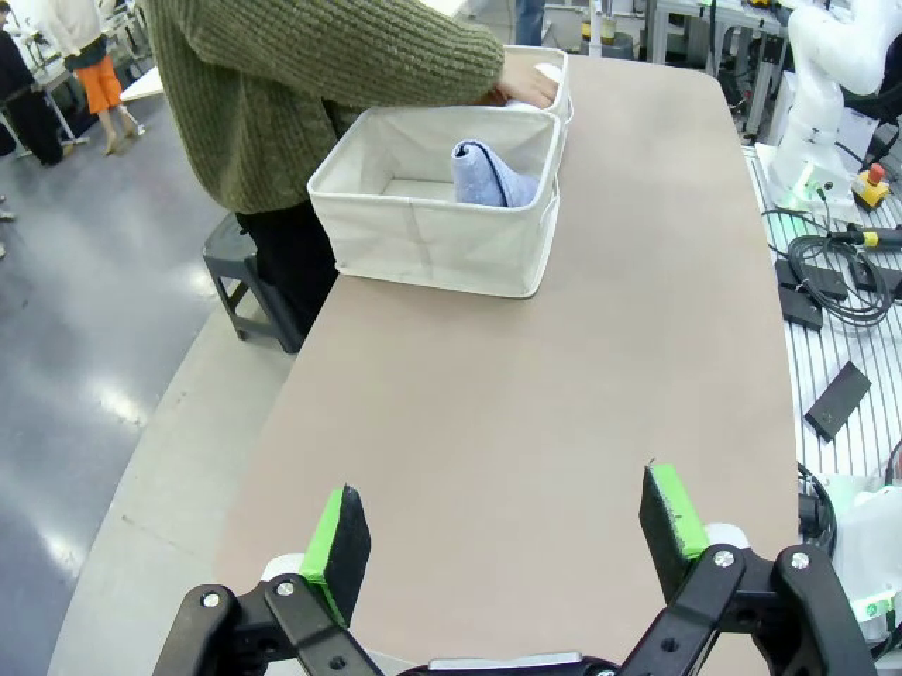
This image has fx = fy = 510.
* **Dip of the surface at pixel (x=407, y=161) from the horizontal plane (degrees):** 88°
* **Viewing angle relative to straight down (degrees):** 36°
